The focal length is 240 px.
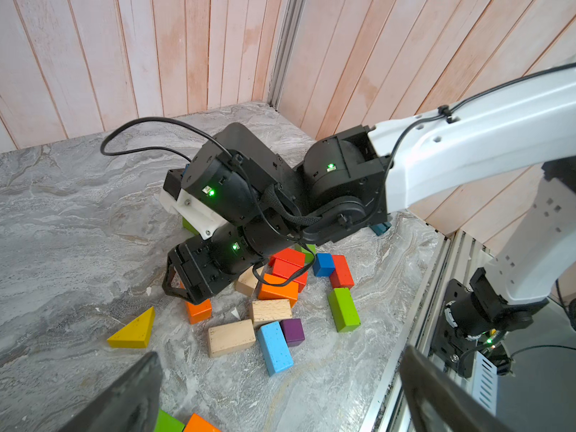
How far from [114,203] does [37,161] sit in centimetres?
16.1

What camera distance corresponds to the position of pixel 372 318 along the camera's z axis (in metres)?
0.426

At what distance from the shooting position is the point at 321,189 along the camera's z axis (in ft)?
0.673

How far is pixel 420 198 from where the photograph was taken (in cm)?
20.0

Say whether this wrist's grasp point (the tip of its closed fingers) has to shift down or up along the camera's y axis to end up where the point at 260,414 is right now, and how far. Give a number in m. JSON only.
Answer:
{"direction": "down", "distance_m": 0.177}

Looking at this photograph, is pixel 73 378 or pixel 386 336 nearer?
pixel 73 378

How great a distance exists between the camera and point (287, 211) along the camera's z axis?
0.676 feet

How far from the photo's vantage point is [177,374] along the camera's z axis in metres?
0.291

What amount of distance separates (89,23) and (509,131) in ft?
2.000

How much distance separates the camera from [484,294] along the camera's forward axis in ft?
1.346

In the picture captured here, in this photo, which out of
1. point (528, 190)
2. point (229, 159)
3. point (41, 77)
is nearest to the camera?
point (229, 159)

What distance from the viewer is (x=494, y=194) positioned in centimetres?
63.2

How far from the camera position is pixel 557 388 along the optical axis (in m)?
0.449

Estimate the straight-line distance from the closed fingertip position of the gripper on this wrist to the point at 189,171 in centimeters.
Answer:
15.9

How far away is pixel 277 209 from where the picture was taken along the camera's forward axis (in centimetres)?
19.9

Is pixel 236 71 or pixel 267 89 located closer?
pixel 236 71

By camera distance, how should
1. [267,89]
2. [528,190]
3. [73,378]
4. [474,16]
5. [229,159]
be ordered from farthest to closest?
[267,89] → [528,190] → [474,16] → [73,378] → [229,159]

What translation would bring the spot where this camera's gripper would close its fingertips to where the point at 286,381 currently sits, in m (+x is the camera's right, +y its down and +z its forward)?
(0.001, 0.158, 0.230)

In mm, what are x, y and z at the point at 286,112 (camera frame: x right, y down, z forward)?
(-10, -351, 888)

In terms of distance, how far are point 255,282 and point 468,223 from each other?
643 millimetres

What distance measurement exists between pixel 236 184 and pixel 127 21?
0.488 m

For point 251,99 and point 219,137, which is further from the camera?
point 251,99

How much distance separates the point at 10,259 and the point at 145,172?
0.231 m

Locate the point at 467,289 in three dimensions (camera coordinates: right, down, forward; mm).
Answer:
(380, 147, 524)

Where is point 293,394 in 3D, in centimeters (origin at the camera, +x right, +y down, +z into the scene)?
(0.7, 22.3, 31.7)

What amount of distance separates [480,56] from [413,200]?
1.881 ft

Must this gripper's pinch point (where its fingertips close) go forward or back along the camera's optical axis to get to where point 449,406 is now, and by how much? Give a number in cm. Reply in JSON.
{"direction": "back", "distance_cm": 2.7}
